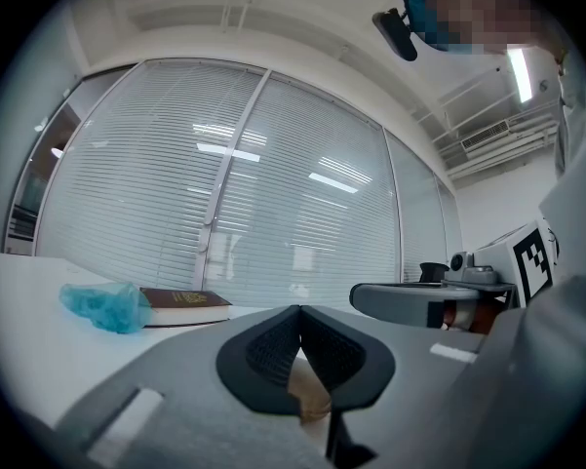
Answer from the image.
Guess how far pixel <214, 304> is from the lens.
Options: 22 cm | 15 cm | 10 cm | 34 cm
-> 34 cm
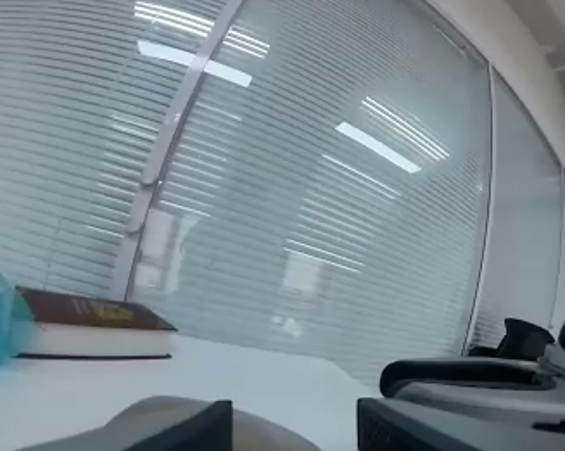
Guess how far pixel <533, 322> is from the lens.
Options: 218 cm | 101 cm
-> 101 cm
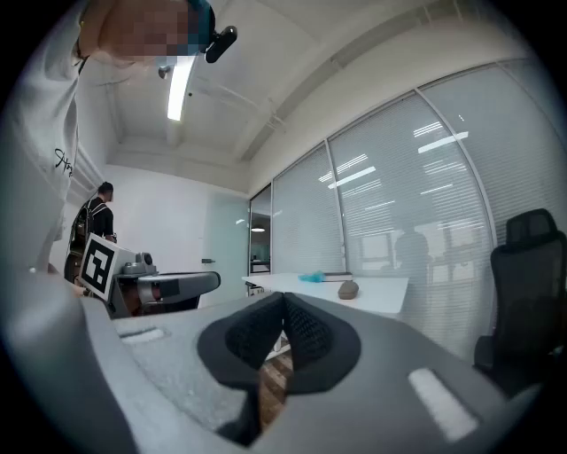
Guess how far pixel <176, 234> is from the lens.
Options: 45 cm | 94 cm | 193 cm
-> 193 cm
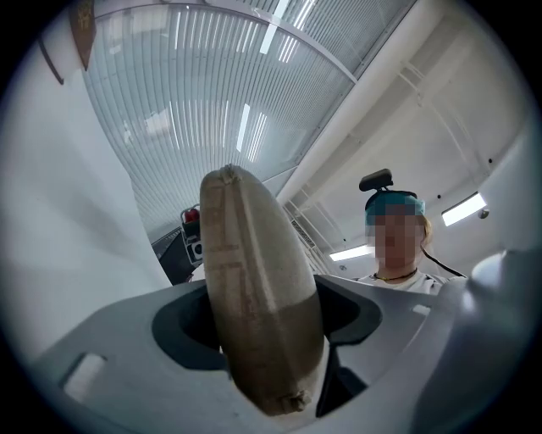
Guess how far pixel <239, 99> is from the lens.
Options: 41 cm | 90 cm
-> 41 cm
